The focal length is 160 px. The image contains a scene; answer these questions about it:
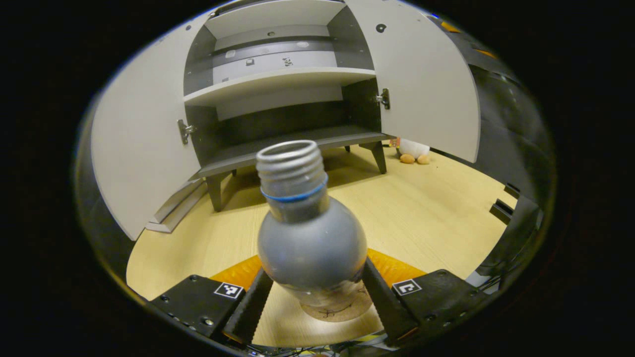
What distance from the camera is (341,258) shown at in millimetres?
71

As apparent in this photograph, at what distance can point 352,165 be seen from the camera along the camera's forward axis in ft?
1.50

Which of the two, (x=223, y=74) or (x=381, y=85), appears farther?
(x=223, y=74)

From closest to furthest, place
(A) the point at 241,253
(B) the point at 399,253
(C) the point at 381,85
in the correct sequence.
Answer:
(B) the point at 399,253 → (A) the point at 241,253 → (C) the point at 381,85

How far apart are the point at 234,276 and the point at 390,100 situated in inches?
15.70

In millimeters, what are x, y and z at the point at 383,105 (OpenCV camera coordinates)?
(150, -194, 299)

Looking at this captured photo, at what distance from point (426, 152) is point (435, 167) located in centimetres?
5.8

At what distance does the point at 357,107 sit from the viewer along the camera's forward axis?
420 mm

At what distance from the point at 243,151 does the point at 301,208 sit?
34.9cm

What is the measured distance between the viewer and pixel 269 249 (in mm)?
74

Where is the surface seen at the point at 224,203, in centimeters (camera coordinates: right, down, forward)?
(-24.6, 6.7, 36.8)

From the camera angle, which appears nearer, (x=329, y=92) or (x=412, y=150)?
(x=412, y=150)

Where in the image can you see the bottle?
(310, 243)

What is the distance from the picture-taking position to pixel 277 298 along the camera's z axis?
147 millimetres

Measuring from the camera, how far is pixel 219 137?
0.44 m

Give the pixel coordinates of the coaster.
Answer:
(338, 312)

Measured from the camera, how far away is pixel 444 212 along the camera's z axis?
0.23 meters

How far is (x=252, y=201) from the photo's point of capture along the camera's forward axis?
36.3 cm

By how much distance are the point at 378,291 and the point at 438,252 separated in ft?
0.56
